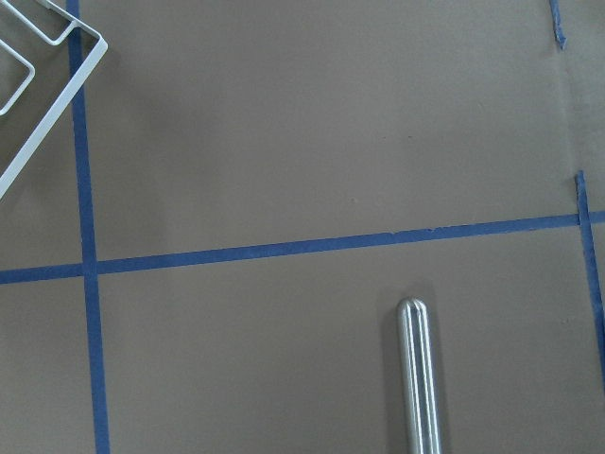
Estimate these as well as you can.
Taking depth into account, point (312, 94) and point (95, 304) are 23.3 centimetres apart.
Point (95, 304) has a depth from the camera of 32.8 centimetres.
A straight line from point (566, 21) to point (300, 384) would be 38.3 centimetres long.
Along the camera's viewing axis, point (502, 294) is 35.8 centimetres out.
From the viewpoint of this photo, point (312, 94) is 35.6 centimetres away.
The estimated depth of point (300, 384) from the camera is 33.7 centimetres.
Point (566, 21) appears at a camera distance of 38.2 centimetres.
